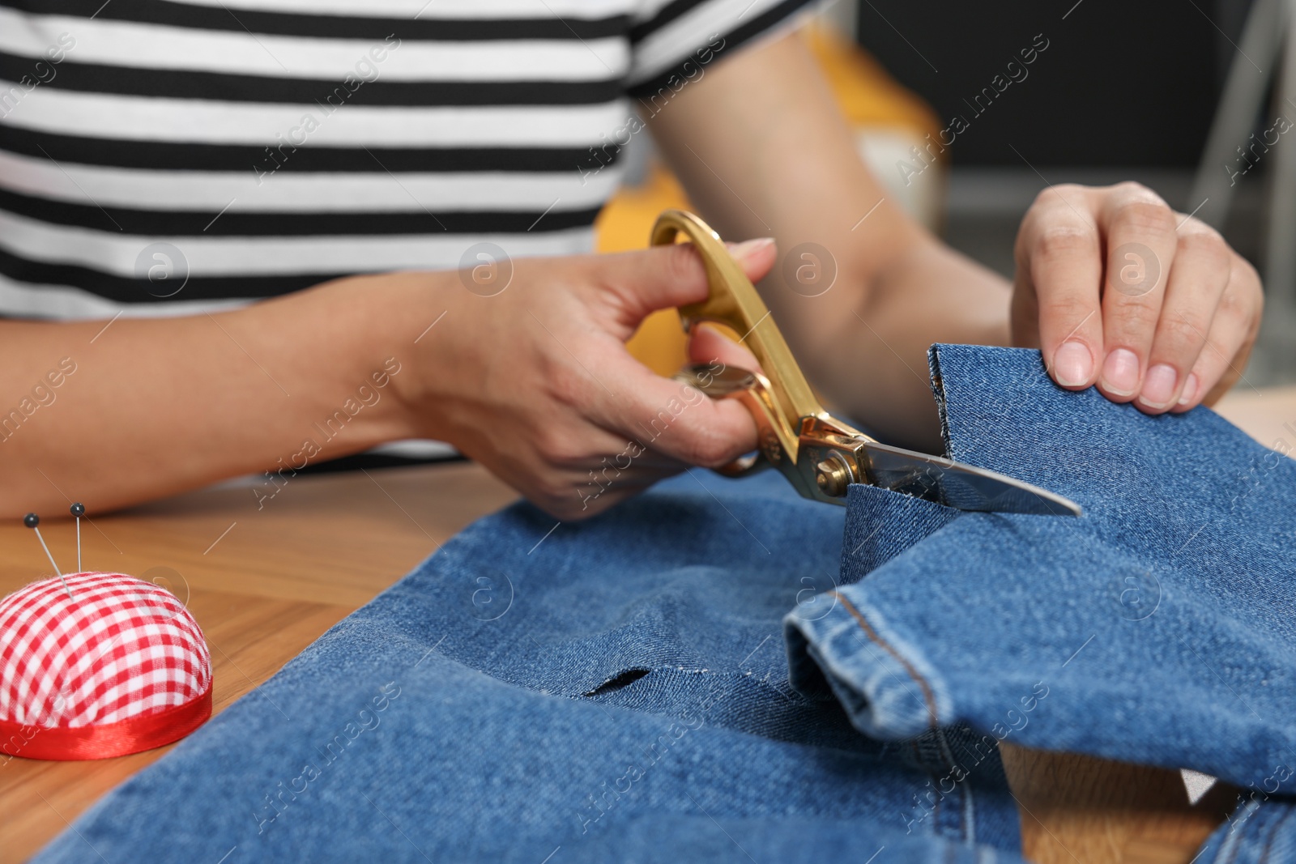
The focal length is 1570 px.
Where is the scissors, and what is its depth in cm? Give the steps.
Location: (807, 420)
Edge pixels: (651, 241), (1079, 513)
Size in pixels = sqrt((1079 - 651)^2 + (513 - 241)^2) = 507 px
Actual size ≈ 20.5 cm
Distance from the camera = focal length * actual size / size in pixels = 1570 * 20.5 / 507 = 63.5 cm
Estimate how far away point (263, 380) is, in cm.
73.5
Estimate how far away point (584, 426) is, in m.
0.683
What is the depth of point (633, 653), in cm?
56.2
